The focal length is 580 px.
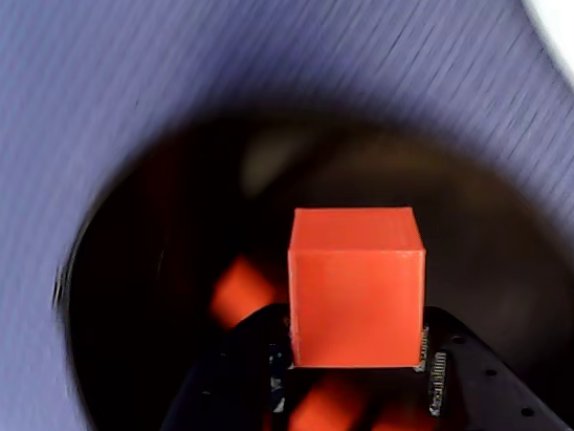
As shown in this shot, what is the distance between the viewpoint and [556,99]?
0.198 m

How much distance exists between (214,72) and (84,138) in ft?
0.218

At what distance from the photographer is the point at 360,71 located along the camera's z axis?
8.37 inches

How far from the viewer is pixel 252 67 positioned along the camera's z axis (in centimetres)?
22.0

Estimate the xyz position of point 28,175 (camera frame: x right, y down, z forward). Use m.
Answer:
(-0.124, -0.018, 0.245)

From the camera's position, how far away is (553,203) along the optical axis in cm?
20.8

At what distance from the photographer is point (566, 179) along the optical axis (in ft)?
0.666

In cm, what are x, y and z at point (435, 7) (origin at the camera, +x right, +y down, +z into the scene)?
(5.5, -7.9, 20.0)

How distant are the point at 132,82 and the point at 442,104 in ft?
0.415

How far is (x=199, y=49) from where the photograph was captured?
0.222 metres

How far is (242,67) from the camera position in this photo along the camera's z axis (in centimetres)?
22.1

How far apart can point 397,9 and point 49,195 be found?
17.3 centimetres

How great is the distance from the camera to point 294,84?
8.62 inches

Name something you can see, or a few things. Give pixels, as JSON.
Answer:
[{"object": "held cube", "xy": [355, 286]}]
